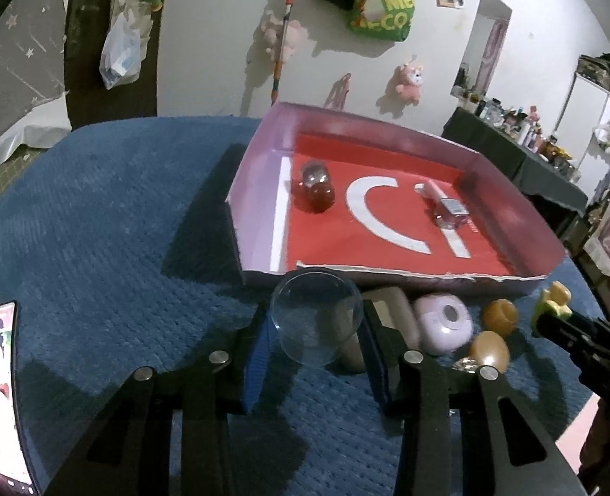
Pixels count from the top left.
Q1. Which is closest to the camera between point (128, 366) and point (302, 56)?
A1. point (128, 366)

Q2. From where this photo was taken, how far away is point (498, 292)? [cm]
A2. ~19.0 cm

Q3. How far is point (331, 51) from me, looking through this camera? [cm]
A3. ~107.2 cm

